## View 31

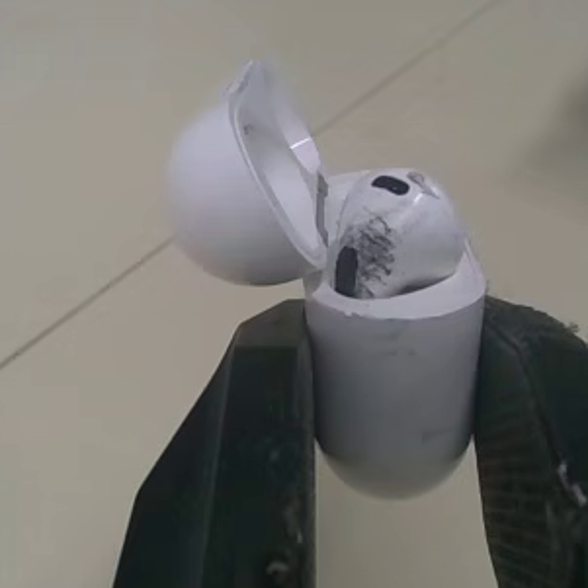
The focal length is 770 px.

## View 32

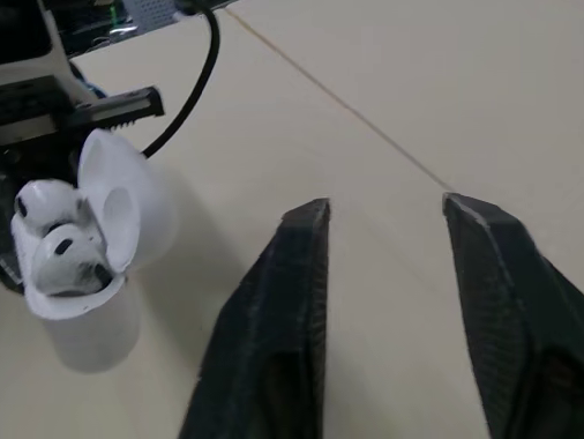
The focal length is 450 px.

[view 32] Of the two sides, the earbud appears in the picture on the left.
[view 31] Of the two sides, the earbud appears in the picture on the right.
